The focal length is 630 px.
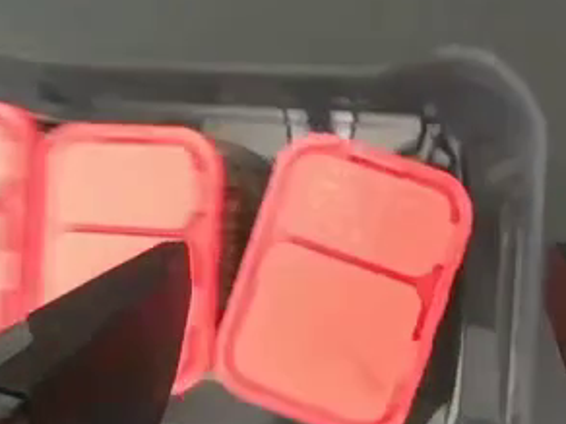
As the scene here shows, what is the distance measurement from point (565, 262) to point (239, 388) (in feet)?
0.265

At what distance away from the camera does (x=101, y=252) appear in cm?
15.7

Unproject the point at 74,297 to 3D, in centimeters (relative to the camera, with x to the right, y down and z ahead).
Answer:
(-2.8, 1.1, 8.6)

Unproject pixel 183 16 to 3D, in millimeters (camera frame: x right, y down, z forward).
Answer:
(-39, -77, 243)

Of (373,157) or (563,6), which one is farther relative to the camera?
(563,6)

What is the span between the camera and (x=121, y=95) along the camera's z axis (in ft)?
0.813

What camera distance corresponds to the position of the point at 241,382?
149 millimetres

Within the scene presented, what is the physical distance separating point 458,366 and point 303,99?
11.1cm

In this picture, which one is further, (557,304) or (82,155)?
(82,155)

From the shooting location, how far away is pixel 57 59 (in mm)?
255

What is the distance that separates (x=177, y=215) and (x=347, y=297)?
45 mm

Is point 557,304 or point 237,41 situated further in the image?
point 237,41

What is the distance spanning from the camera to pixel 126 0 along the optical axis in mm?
248

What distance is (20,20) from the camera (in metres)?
0.257

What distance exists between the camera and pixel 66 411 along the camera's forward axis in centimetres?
6.9

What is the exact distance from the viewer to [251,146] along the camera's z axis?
0.238 meters

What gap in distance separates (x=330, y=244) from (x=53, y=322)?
0.076 m

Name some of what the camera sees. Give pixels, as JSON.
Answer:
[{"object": "small clear bin", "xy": [512, 202]}]
